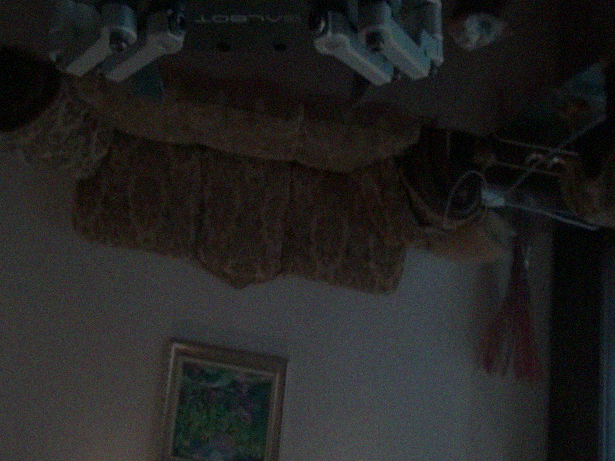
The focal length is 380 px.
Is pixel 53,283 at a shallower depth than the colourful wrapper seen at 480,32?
no
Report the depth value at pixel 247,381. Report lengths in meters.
2.54
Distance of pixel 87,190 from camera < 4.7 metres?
yes
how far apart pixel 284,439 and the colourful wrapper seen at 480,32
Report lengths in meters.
2.27
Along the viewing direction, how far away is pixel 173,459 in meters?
2.42
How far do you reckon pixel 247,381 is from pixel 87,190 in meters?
1.36
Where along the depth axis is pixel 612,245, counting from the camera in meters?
2.42
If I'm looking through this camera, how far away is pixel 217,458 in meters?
2.46
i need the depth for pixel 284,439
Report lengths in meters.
2.54
